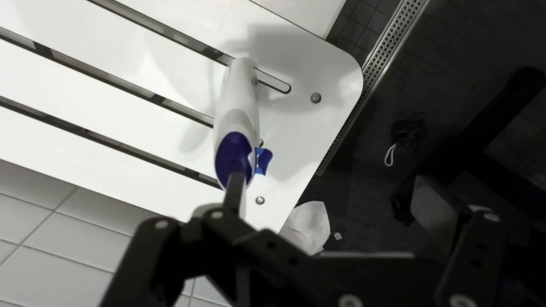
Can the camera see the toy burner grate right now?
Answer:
no
Where in the image do you see a metal drain grate, and how far from the camera (in cm)?
Answer:
<386, 49>, 90.9 cm
